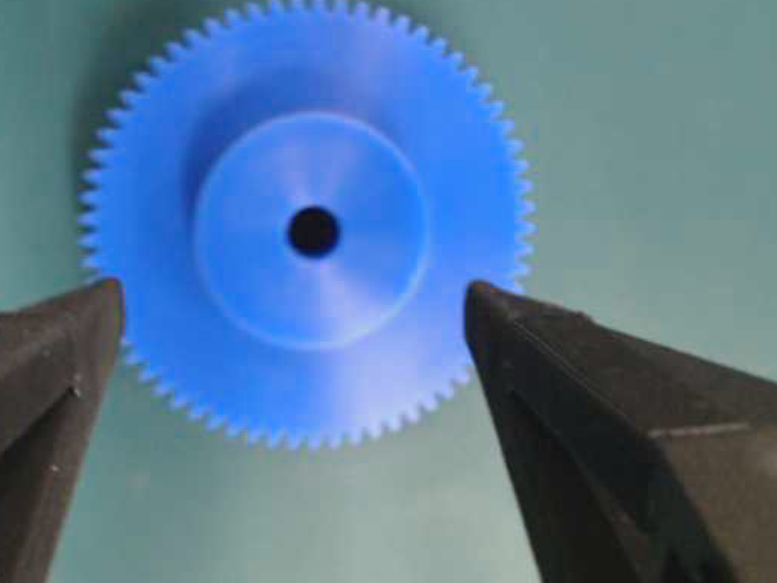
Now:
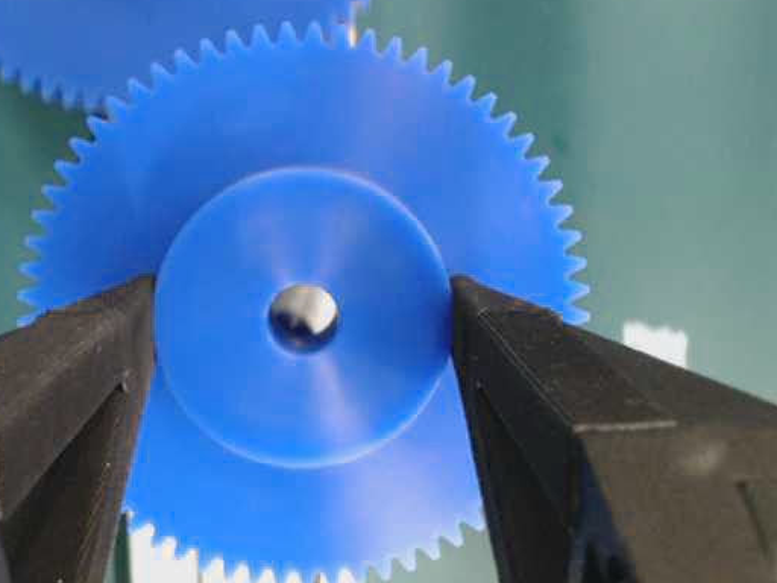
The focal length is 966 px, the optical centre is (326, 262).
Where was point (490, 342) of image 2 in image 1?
on the gripper
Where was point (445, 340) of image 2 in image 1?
moved
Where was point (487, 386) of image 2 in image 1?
on the gripper
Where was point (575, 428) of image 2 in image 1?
on the gripper
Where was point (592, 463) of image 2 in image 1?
on the gripper
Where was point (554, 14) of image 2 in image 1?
out of view
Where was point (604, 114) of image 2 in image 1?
out of view
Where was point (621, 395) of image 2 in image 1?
on the gripper
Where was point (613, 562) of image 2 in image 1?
on the gripper
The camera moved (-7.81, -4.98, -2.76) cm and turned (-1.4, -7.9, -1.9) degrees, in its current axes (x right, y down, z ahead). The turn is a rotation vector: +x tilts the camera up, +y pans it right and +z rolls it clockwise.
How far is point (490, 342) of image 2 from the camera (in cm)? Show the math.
In image 1: it moves with the camera, so can't triangulate
Estimated depth ≈ 13.1 cm
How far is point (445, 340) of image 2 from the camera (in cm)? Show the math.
In image 1: it moved, so can't triangulate
Estimated depth ≈ 15.2 cm
